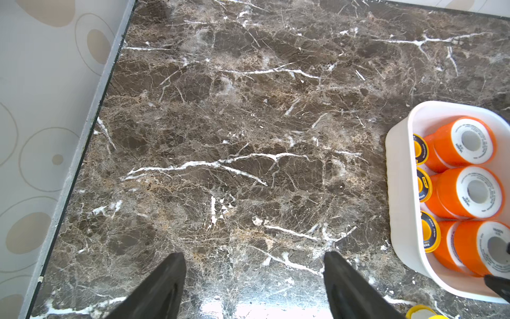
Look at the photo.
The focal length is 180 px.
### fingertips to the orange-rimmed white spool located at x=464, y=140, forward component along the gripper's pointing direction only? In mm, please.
about 196 mm

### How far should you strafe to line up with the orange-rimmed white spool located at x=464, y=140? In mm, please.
328 mm to the right

